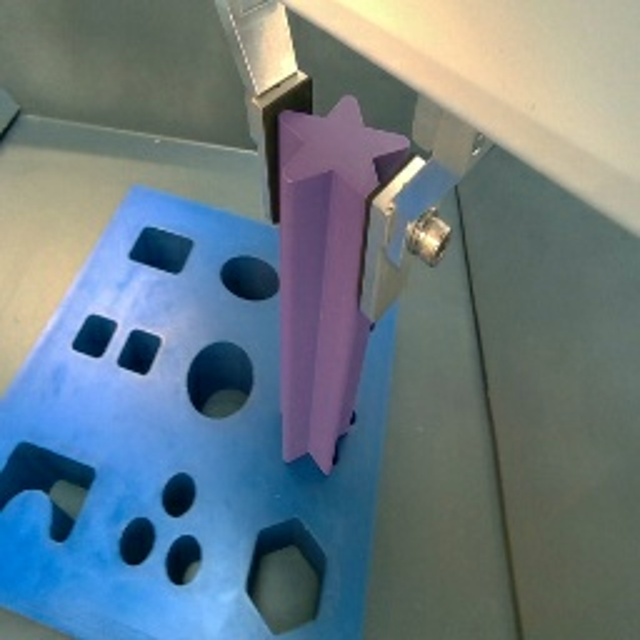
the point at column 68, row 576 distance from lens = 0.196 m
true distance the point at column 446, row 351 to the point at column 361, row 198 = 0.250 m
camera-to-point at column 136, row 408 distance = 0.238 m
distance camera to the point at column 208, row 53 = 0.390 m
the point at column 446, row 351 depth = 0.336 m
